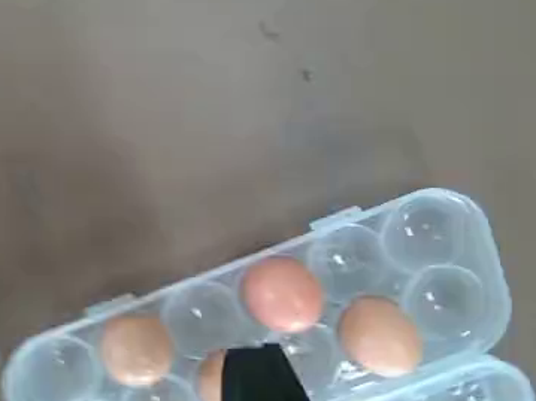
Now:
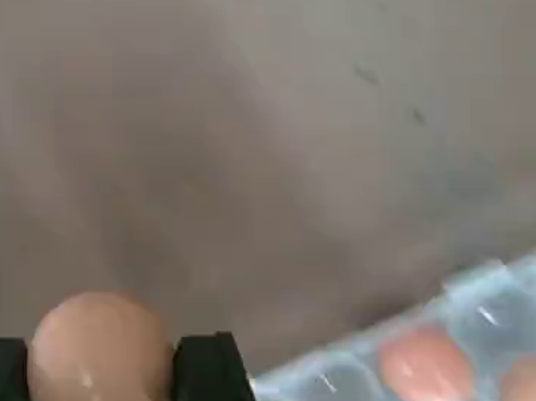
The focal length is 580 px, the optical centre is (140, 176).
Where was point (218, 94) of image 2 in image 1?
[139, 25]
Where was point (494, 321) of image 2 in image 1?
[343, 260]
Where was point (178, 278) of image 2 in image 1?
[73, 196]
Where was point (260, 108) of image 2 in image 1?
[174, 44]
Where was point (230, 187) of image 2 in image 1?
[136, 113]
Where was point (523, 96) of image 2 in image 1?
[389, 71]
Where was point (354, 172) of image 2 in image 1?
[247, 116]
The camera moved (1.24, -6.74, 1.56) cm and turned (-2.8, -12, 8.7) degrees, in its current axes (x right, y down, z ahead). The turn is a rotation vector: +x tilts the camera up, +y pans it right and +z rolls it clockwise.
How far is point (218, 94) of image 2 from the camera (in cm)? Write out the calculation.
In image 1: (139, 25)
Lens distortion: small
Without the rotation = (139, 25) rotated by (2.8, 12, -8.7) degrees = (237, -16)
Shift in y = -16 − 94 = -110 px
Pixels from centre = -16 − 176 = -192 px
Depth = (focal length × move down − pixels from centre × move ahead) / shift = (580 × (-6.74) − (-192) × 1.56) / (-110) = (-3909.2 − (-299.52)) / (-110) = -3609.68 / (-110) = 32.8 cm
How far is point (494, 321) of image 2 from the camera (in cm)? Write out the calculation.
In image 1: (343, 260)
Lens distortion: small
Without the rotation = (343, 260) rotated by (2.8, 12, -8.7) degrees = (500, 194)
Shift in y = 194 − 321 = -127 px
Pixels from centre = 194 − 176 = 18 px
Depth = (focal length × move down − pixels from centre × move ahead) / shift = (580 × (-6.74) − 18 × 1.56) / (-127) = (-3909.2 − 28.08) / (-127) = -3937.28 / (-127) = 31.0 cm
